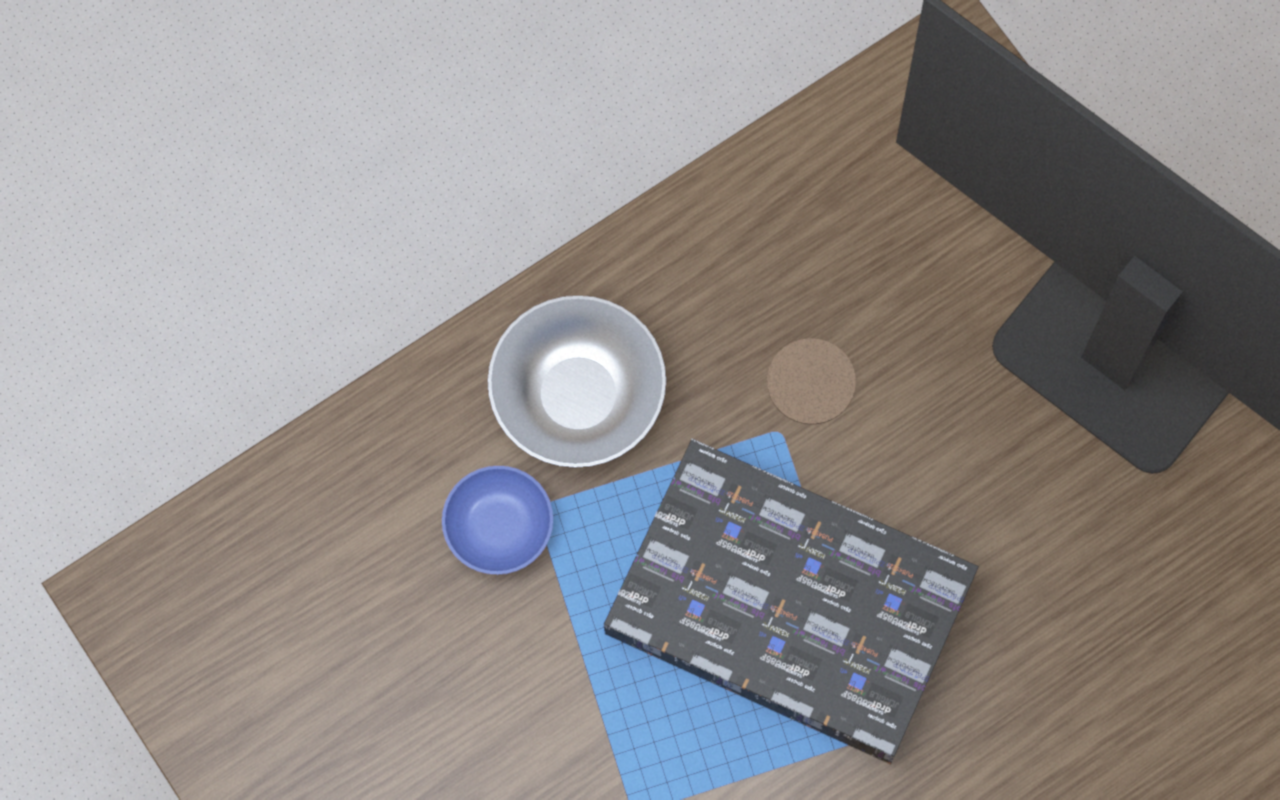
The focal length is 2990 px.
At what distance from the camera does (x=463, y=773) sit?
2.916 meters

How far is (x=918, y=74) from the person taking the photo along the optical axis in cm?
275.9

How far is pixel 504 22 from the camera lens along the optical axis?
406.2 cm

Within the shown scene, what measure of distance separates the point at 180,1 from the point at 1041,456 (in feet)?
5.288

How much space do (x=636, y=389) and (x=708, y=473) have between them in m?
0.128

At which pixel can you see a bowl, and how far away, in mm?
(576, 381), 3015 mm

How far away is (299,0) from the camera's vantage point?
4.075 meters

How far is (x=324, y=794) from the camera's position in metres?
2.912

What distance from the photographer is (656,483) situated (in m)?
2.987

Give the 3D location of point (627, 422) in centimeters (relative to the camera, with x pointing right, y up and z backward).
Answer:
(-1.3, -2.3, -299.2)

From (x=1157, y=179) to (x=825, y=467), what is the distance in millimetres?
556

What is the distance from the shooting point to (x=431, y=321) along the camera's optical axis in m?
3.952

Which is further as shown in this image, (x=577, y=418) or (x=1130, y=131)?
(x=1130, y=131)

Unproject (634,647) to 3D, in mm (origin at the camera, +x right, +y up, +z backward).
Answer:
(-5, -243, -2940)

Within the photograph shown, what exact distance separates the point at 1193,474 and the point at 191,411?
1480 mm

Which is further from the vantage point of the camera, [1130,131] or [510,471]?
[1130,131]

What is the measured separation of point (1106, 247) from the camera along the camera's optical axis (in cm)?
278.8

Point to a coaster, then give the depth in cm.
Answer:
[811, 381], 301.1 cm

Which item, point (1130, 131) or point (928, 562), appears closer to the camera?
point (928, 562)
